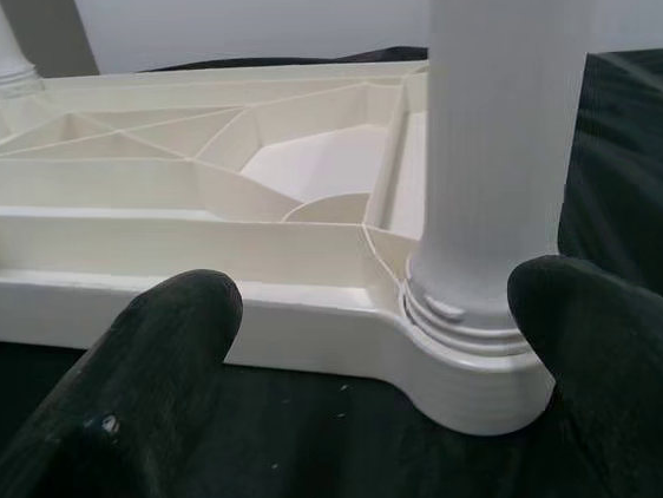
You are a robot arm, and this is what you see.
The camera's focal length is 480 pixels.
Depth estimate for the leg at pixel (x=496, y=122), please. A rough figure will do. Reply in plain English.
The distance between the lens and the leg at pixel (x=496, y=122) is 101 millimeters.
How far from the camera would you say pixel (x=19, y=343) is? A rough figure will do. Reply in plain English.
The z-distance from the camera to pixel (x=19, y=343) is 187 millimeters.
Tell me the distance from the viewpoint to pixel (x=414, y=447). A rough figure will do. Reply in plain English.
The z-distance from the camera to pixel (x=414, y=447) is 137 millimeters.
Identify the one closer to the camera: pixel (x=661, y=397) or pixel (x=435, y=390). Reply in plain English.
Looking at pixel (x=661, y=397) and pixel (x=435, y=390), the camera sits closer to pixel (x=661, y=397).
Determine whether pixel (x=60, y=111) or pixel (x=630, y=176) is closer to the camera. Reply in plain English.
Looking at pixel (x=60, y=111) and pixel (x=630, y=176), what sits nearer the lens is pixel (x=630, y=176).
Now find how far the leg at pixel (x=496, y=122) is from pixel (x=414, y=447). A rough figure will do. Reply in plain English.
Pixel (x=414, y=447) and the leg at pixel (x=496, y=122) are 92 millimeters apart.
